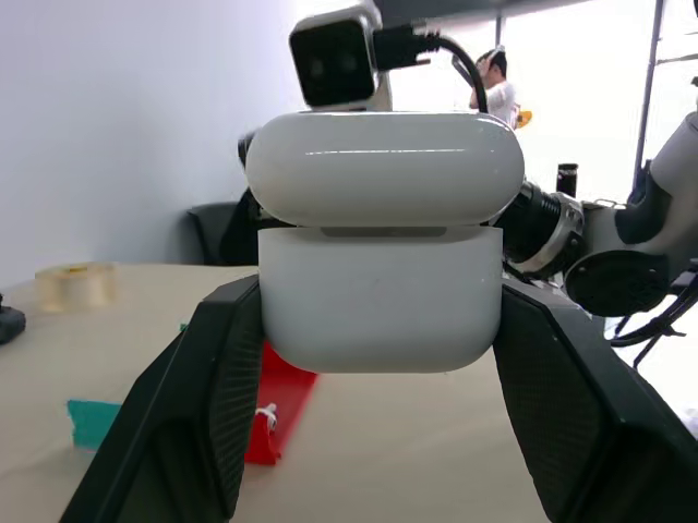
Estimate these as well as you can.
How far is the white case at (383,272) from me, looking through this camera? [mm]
About 84mm.
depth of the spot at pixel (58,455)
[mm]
About 320mm.
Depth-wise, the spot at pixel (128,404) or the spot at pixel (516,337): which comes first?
The spot at pixel (128,404).
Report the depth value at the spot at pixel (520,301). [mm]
About 83mm.
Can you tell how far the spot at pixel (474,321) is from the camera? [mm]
About 83mm.
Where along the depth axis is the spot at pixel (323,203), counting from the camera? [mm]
About 78mm.
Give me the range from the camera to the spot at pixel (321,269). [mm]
About 84mm.
